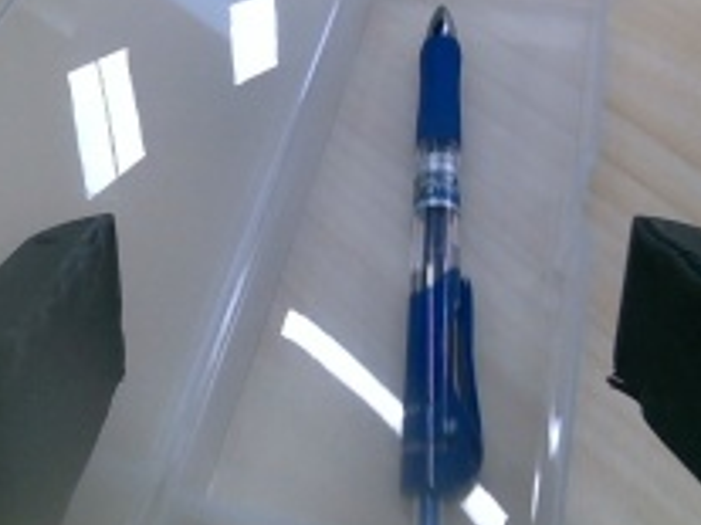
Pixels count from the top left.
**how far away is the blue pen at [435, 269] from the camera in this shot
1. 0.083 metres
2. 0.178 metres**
2.

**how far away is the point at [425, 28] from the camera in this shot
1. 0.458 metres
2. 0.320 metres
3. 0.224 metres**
3.

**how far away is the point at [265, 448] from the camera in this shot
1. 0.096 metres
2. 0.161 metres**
2.

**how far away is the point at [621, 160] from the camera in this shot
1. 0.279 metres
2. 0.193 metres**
2.

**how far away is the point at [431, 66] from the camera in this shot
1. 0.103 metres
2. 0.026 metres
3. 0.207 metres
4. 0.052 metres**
3.

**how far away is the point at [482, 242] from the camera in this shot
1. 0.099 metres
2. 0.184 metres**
2.

